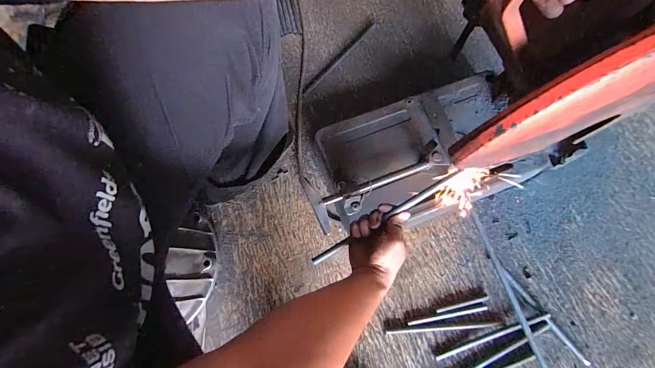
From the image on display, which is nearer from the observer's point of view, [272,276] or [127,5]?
[127,5]

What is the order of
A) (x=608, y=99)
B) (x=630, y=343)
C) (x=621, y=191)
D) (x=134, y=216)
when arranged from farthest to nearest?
(x=621, y=191), (x=630, y=343), (x=608, y=99), (x=134, y=216)

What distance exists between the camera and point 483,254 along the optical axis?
26.12 inches

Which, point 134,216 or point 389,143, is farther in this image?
point 389,143

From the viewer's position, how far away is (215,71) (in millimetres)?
329

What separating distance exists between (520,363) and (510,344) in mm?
43

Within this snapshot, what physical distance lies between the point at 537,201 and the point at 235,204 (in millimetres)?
678

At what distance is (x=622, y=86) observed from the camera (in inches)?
10.03

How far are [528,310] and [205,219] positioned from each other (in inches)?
27.37

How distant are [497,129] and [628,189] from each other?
67.5cm

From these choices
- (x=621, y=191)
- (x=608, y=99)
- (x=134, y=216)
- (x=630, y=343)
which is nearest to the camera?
(x=134, y=216)

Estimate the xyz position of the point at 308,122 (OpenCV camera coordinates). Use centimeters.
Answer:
(-4.6, -14.9, 74.2)

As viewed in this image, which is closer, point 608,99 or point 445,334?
point 608,99

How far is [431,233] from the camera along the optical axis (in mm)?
673

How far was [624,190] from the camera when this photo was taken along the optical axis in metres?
0.703

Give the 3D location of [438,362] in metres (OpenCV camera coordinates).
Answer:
(0.219, 0.352, 0.607)

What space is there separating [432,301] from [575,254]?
331 mm

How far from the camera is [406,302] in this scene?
63.5 cm

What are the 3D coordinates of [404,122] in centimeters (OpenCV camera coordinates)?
(16.6, -13.4, 66.6)

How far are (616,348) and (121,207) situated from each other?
87.6 cm

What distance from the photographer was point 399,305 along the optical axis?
2.084 ft

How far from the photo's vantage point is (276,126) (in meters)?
0.525

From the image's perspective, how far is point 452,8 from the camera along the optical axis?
835 millimetres
